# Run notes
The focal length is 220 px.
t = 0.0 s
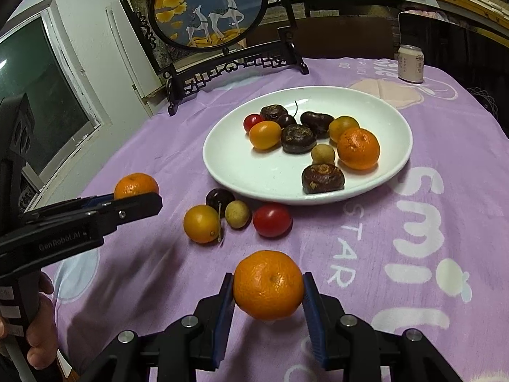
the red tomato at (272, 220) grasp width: 3.2 centimeters
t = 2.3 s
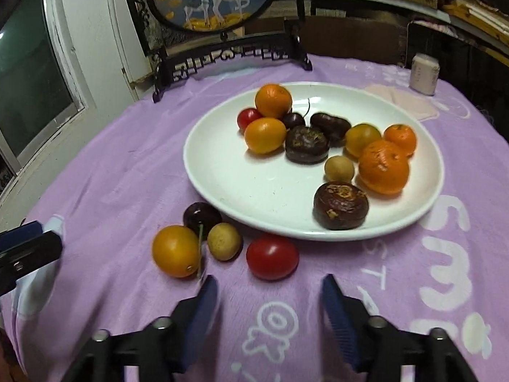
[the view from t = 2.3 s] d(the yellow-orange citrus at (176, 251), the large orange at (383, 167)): 15.7 centimeters
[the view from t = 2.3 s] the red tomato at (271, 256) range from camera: 13.1 centimeters
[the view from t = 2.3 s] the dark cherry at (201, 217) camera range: 15.4 centimeters
